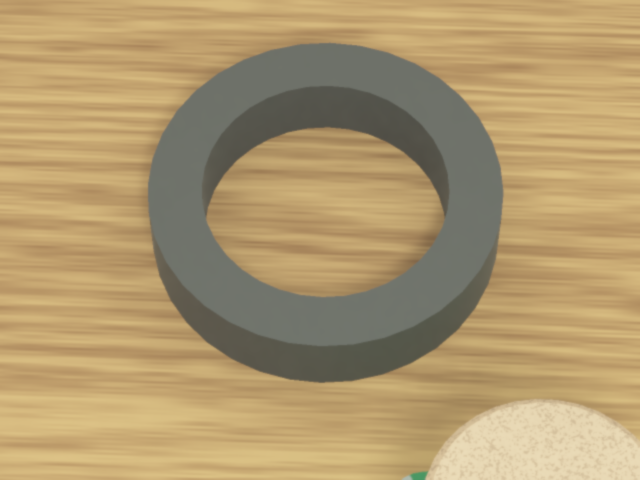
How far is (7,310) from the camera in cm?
71.0

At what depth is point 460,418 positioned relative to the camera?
2.270 ft

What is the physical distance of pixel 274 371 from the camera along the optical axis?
0.697 meters

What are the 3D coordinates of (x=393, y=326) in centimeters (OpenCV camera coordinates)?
(2.2, 2.6, 68.0)

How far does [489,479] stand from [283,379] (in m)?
0.136

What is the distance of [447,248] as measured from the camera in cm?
69.4

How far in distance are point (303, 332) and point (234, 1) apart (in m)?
0.142

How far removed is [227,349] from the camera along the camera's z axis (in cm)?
69.8

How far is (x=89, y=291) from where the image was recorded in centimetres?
71.4

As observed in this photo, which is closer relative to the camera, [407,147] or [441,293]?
[441,293]

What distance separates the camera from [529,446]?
0.579 metres

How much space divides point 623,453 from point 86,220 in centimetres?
21.9

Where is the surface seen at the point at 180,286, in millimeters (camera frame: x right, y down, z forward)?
(-42, 14, 691)

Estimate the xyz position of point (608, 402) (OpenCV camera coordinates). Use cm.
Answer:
(8.7, 4.9, 69.4)

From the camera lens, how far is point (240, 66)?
72.8 centimetres

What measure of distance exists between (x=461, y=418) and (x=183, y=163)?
0.116m

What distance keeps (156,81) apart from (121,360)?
0.103 meters

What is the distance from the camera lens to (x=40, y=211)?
28.68 inches

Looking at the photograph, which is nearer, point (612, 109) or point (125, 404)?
point (125, 404)

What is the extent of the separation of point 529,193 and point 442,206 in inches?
1.12
